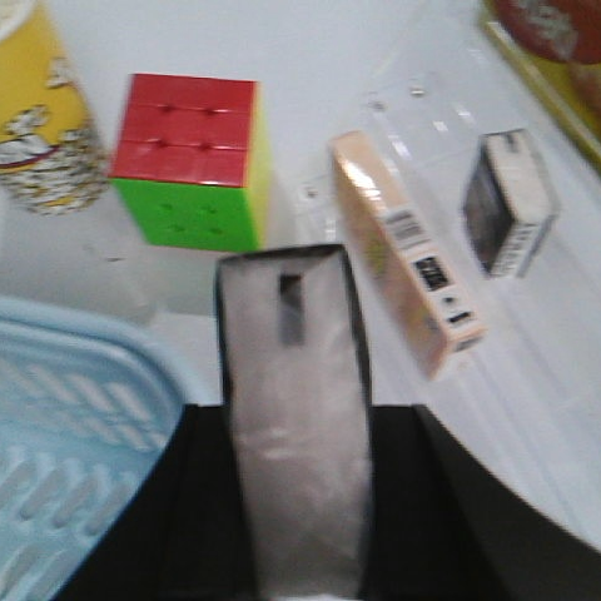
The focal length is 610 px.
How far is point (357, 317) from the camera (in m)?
0.10
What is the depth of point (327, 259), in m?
0.10
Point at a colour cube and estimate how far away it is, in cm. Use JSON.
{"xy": [190, 169], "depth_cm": 39.2}
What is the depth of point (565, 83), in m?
0.31
